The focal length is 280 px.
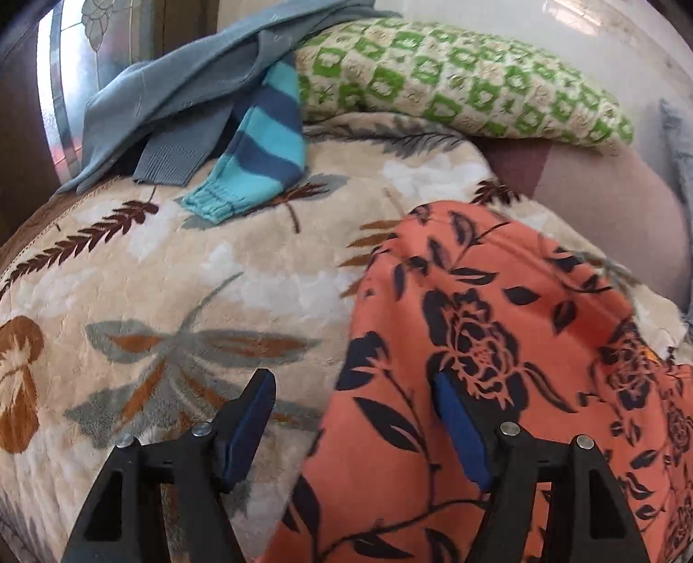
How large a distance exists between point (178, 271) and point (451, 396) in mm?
183

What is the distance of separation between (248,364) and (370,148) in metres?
0.283

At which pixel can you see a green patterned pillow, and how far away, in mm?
(446, 90), 267 mm

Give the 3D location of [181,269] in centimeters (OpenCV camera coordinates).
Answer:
(-11.6, -1.0, 17.4)

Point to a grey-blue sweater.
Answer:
(194, 76)

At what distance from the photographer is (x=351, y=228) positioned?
0.222m

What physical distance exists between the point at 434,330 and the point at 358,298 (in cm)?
4.0

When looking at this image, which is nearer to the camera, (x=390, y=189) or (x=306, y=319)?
(x=306, y=319)

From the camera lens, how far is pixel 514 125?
28.0cm

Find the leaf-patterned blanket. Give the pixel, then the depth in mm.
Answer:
(148, 283), 164 mm

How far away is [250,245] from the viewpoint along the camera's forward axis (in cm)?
19.4

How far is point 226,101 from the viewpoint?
0.840 ft

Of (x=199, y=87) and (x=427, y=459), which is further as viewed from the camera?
(x=199, y=87)

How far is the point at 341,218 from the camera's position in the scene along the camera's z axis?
0.746 feet

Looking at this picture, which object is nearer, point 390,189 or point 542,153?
point 390,189

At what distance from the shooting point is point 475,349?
12.7cm

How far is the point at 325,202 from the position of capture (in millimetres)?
237

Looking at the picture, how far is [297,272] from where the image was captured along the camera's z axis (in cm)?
18.6

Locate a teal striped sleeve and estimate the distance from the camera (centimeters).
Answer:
(258, 154), 26.5 centimeters

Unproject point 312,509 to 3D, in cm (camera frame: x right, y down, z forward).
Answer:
(-1.1, 7.0, 6.5)

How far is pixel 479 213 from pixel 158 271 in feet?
0.754
